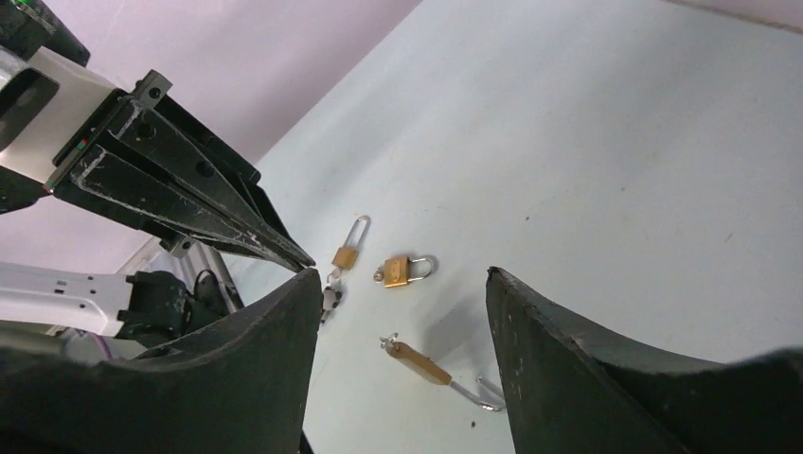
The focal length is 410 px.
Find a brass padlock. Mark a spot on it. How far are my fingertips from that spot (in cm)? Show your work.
Where the fingertips would meet: pixel (403, 275), depth ≈ 14.9 cm
Brass padlock: pixel (391, 273), depth ≈ 50.8 cm
Forward = object depth − fingertip depth = 50.8 − 14.9 = 35.9 cm
Right of the fingertips ≈ -1.6 cm
Down from the fingertips ≈ 3.9 cm
Distance = √(forward² + right² + down²) = √(35.9² + (-1.6)² + 3.9²) = 36.1 cm
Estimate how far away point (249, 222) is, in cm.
22.9
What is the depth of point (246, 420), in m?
0.077
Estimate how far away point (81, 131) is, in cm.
19.8
